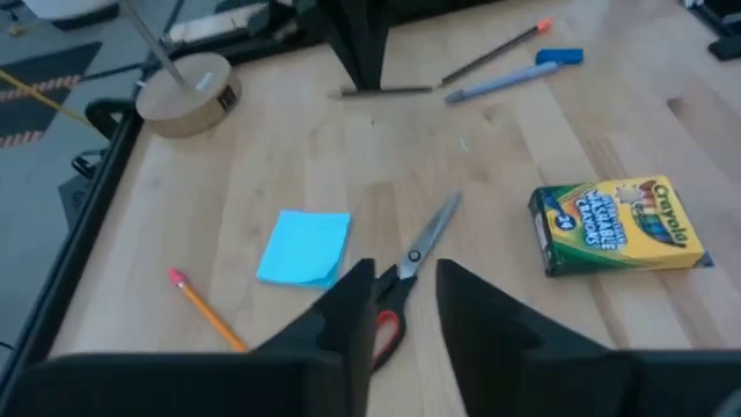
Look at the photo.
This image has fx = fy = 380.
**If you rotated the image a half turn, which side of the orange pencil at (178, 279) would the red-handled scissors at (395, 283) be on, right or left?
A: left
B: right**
A

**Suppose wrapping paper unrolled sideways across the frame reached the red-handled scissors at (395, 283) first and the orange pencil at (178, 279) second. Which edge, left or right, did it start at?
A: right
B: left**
A

